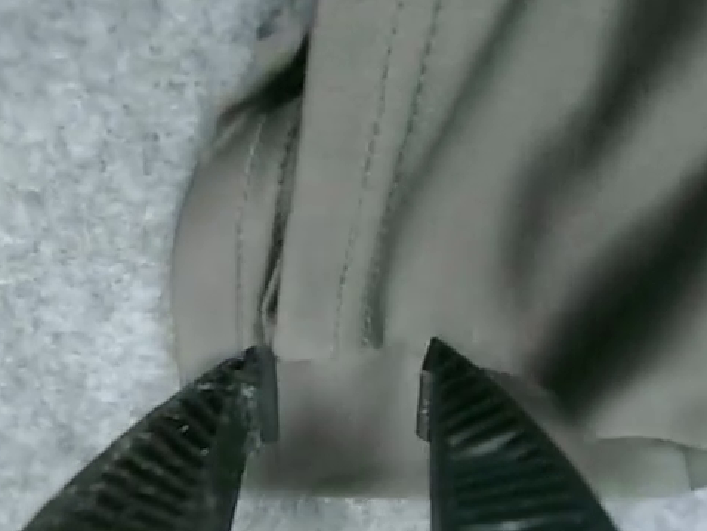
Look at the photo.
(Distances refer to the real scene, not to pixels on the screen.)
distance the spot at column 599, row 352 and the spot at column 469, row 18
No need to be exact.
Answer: It comes to 64 mm.
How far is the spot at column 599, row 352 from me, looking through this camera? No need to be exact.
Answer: 128 mm from the camera.
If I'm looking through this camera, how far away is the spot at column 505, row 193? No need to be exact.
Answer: It's roughly 126 mm from the lens.
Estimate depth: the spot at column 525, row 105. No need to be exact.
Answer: I'd say 120 mm.
